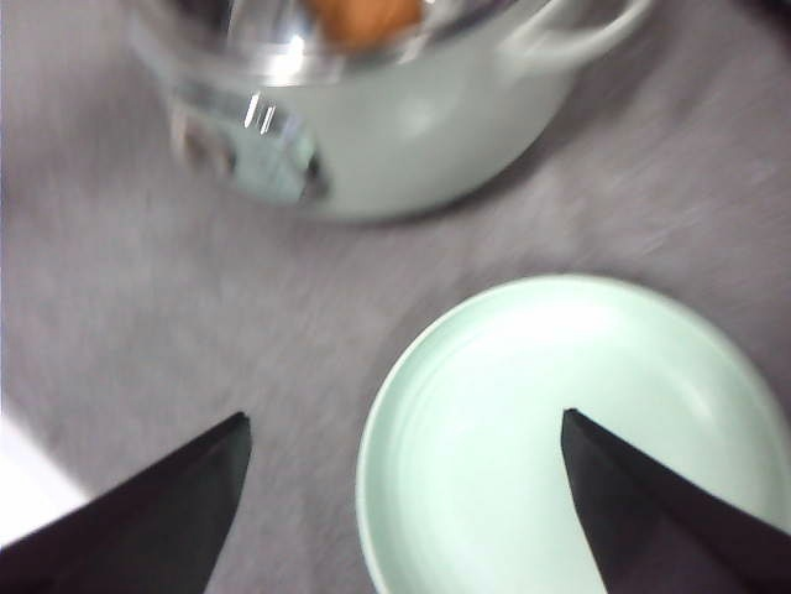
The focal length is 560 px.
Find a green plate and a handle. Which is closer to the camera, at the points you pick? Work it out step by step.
Green plate: pixel (465, 507), depth ≈ 28.1 cm
Handle: pixel (539, 46), depth ≈ 23.4 cm
Compare the depths: 23.4 < 28.1
Closer to the camera: handle
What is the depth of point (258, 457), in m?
0.313
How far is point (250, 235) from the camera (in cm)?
36.3
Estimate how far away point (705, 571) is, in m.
0.075
